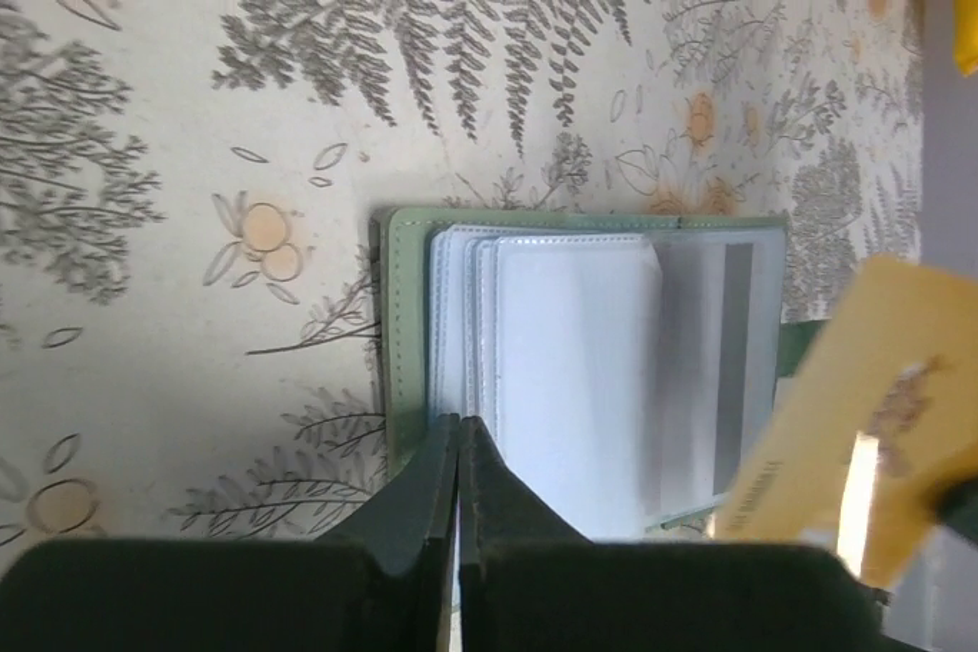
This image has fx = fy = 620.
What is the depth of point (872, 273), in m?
0.139
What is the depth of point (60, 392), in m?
0.101
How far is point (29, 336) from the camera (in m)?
0.098
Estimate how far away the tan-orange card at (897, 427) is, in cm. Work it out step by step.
Real size ≈ 5.0 cm
Endpoints: (801, 367), (972, 474)
Size in pixels = √((972 - 801)² + (474 - 367)²) = 202 px
Distance = focal length × real size / size in pixels = 620 × 5.0 / 202 = 15.3 cm
